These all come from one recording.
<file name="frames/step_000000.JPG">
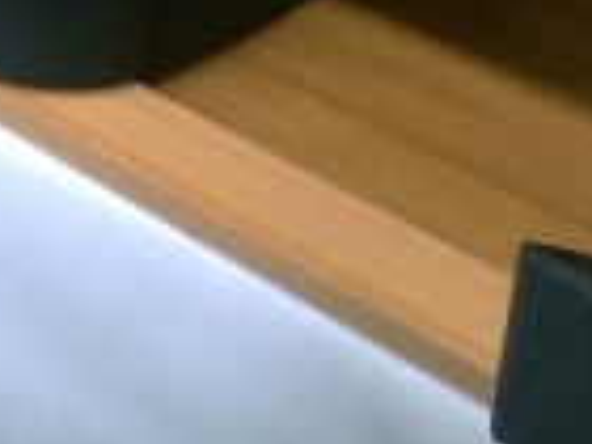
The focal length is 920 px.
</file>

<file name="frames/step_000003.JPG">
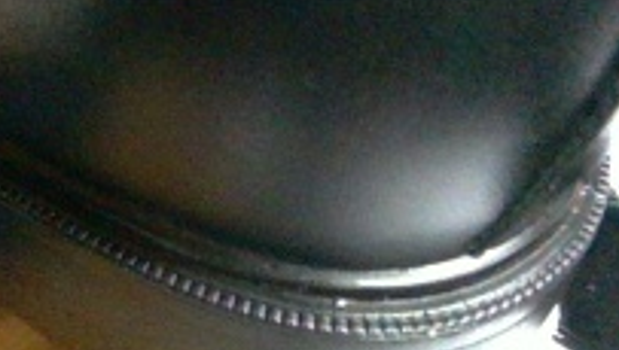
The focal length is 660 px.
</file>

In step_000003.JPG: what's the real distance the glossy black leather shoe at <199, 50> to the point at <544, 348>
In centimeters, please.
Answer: 9.5
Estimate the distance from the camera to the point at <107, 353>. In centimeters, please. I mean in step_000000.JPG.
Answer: 16.2
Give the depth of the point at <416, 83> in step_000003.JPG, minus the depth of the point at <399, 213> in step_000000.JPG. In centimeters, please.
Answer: -13.2
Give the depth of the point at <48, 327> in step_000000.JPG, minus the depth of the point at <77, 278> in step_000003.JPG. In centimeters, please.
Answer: 9.0
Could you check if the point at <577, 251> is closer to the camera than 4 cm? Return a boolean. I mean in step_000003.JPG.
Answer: false
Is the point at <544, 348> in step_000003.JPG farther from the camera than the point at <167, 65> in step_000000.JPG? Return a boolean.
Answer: false
